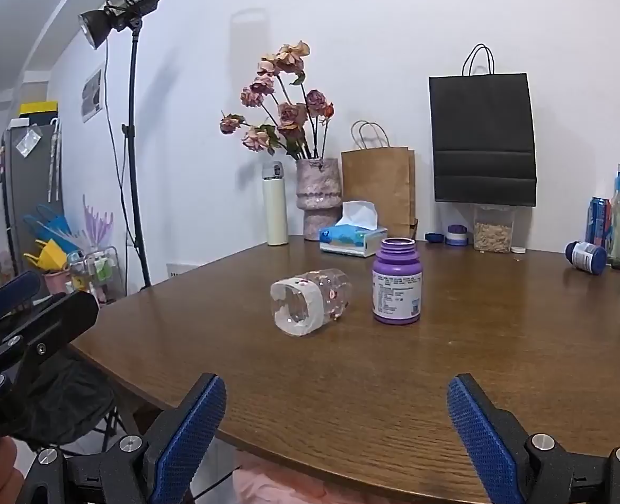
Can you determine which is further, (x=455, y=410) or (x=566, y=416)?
(x=566, y=416)

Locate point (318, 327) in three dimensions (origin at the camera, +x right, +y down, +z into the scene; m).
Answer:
(0.010, 0.092, 0.390)

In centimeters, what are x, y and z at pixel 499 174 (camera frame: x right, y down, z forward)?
(42.3, -18.8, 63.6)

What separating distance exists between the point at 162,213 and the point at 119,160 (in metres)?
0.520

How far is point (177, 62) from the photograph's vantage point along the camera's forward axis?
1.218 metres

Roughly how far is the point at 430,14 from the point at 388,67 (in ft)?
0.737

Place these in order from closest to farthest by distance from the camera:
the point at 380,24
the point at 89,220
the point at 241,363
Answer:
the point at 241,363, the point at 380,24, the point at 89,220

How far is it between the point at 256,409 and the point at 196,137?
1.238 metres

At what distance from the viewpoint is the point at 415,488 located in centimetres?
15.2

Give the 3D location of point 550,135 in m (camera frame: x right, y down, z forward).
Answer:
(0.614, -0.328, 0.643)

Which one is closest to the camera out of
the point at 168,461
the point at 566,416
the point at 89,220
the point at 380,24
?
the point at 168,461

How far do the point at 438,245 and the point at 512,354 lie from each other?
0.554 metres

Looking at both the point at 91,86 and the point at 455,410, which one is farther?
the point at 91,86

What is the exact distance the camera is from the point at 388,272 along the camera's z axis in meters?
0.368

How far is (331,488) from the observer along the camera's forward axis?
9.76 inches

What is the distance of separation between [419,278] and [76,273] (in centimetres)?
210.1

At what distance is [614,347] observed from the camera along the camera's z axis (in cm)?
24.5

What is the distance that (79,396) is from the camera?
0.845 meters

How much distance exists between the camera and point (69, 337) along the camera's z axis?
113 mm

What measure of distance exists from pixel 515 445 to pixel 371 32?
3.447 feet

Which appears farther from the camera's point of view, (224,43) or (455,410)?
(224,43)

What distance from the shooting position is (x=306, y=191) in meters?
0.910

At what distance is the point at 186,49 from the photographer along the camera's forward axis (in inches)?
46.25
